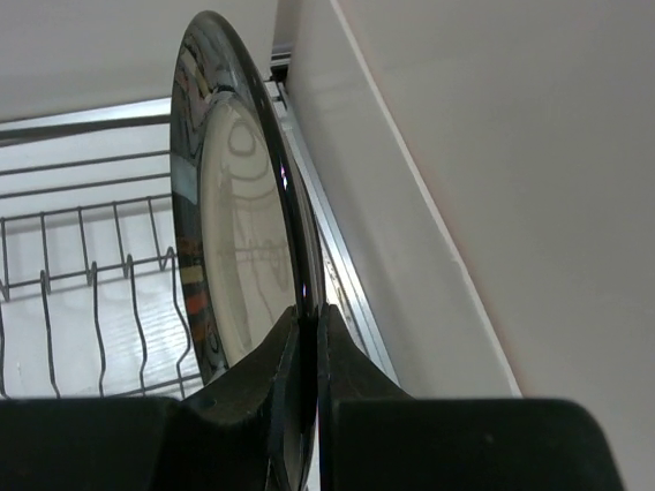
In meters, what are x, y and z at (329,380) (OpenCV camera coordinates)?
(0.000, 0.025, 0.082)

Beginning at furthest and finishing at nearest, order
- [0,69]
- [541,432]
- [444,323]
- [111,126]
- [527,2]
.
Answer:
[111,126]
[0,69]
[444,323]
[527,2]
[541,432]

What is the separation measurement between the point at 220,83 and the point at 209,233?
83 mm

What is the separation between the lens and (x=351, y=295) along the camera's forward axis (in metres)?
0.475

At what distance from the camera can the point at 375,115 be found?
38.3cm

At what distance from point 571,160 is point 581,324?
3.42 inches

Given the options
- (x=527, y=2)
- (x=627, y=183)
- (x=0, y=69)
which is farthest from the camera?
(x=0, y=69)

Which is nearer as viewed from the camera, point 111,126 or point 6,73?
point 6,73

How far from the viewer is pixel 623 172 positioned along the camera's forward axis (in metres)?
0.193

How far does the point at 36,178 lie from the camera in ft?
1.438

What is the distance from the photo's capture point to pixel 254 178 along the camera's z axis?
202 mm

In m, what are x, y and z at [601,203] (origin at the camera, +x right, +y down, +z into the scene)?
(0.126, -0.019, 0.207)

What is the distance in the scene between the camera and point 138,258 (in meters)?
0.430

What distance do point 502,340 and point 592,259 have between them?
0.106 metres

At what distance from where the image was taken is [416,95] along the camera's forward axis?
0.324 meters

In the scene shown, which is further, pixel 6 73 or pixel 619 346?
pixel 6 73

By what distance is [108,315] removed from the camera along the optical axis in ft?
1.331

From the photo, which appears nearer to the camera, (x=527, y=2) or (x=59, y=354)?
(x=527, y=2)

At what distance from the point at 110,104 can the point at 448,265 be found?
0.392m

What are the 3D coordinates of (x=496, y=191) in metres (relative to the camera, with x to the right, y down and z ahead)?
(0.102, -0.032, 0.275)

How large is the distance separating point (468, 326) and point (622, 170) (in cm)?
17.3

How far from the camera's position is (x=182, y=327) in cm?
41.6

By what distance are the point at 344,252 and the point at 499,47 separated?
0.934ft
